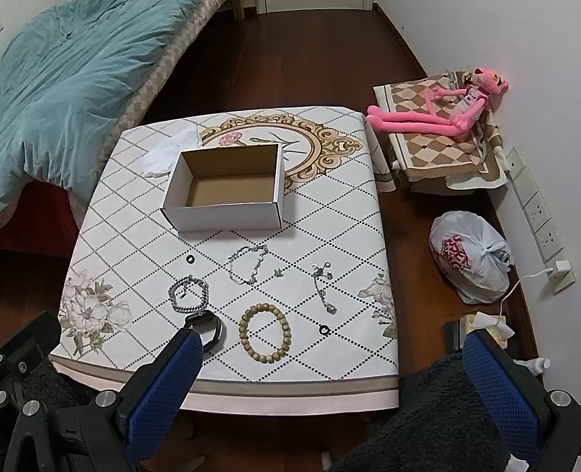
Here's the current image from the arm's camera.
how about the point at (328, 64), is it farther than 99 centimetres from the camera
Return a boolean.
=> true
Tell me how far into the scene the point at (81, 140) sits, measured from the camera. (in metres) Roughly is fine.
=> Maybe 0.53 metres.
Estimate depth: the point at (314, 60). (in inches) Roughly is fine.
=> Around 60 inches.
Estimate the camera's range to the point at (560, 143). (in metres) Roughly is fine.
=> Roughly 0.51 metres from the viewpoint.
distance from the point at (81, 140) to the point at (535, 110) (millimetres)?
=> That's roughly 1092 millimetres.
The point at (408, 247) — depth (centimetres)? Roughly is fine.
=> Depth: 91 centimetres.
